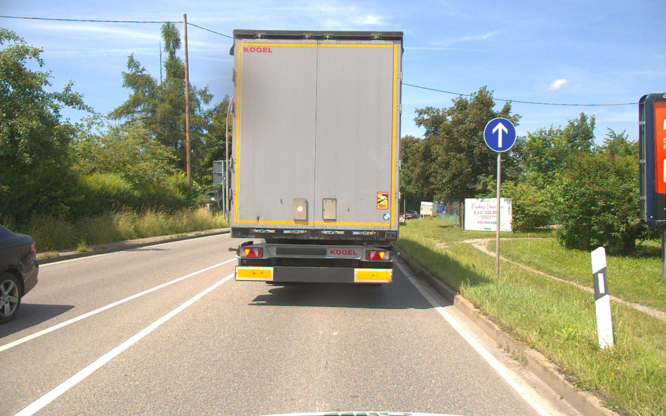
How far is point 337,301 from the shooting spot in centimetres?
901

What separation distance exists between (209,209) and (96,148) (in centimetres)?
1302

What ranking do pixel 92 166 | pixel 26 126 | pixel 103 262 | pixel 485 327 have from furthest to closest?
pixel 92 166
pixel 26 126
pixel 103 262
pixel 485 327

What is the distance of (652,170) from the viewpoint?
40.8 ft

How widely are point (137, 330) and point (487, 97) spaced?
105 feet

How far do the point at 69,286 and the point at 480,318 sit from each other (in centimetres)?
733

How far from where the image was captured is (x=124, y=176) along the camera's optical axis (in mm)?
24133

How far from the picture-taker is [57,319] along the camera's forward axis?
7.35m

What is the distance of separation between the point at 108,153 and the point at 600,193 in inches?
803

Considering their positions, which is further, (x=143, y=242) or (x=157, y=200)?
(x=157, y=200)

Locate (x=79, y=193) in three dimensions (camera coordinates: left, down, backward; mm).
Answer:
(9058, -356, -19575)

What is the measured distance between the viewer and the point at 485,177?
32.8m

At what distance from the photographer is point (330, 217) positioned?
337 inches

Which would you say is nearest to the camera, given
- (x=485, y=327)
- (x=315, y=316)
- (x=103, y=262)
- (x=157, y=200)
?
(x=485, y=327)

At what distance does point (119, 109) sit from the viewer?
39995 millimetres

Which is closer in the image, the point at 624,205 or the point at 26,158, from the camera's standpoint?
the point at 26,158

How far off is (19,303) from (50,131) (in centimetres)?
1082

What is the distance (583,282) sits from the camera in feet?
43.9

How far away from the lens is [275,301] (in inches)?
349

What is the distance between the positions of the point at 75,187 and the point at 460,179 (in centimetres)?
2300

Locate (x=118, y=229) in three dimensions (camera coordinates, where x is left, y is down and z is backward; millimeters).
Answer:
(8219, 882, -20911)

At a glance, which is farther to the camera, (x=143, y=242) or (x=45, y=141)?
(x=143, y=242)

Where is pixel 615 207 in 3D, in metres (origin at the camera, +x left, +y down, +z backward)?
(-8.79, 0.08, -17.80)
